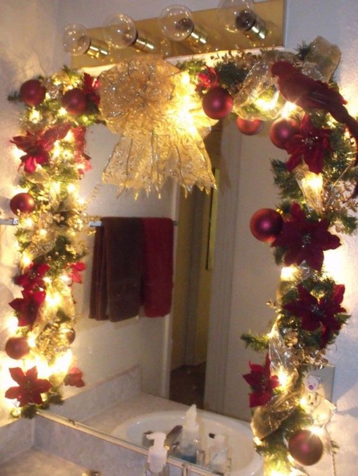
Prompt: Estimate the camera's range to the christmas garland at (48, 235).
Response: 1.97 metres.

Prompt: Estimate the camera's range to the red ornament ball at (305, 447).
Response: 1.57 metres.

Prompt: Estimate the camera's range to the gold glitter ornament at (153, 126).
Response: 1.77 metres.

Prompt: Estimate the camera's range to point (125, 385).
Response: 1.95 metres.

Prompt: Estimate the camera's range to point (265, 34).
Response: 1.70 metres.

